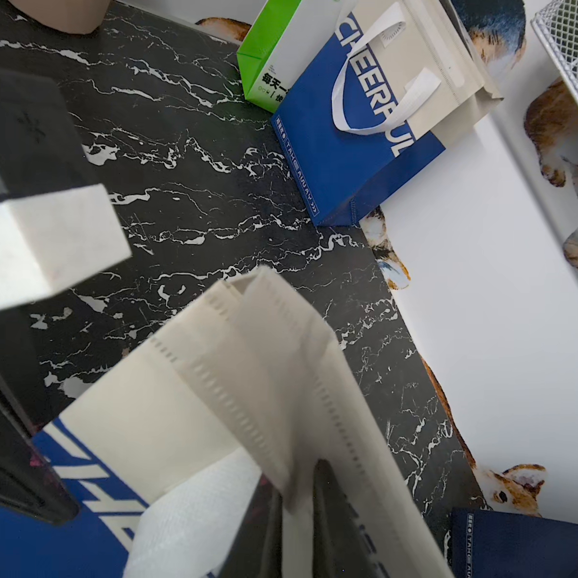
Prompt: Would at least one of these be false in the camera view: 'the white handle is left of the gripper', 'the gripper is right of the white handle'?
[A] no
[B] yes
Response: B

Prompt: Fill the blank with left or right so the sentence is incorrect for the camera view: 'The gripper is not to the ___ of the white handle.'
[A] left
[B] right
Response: A

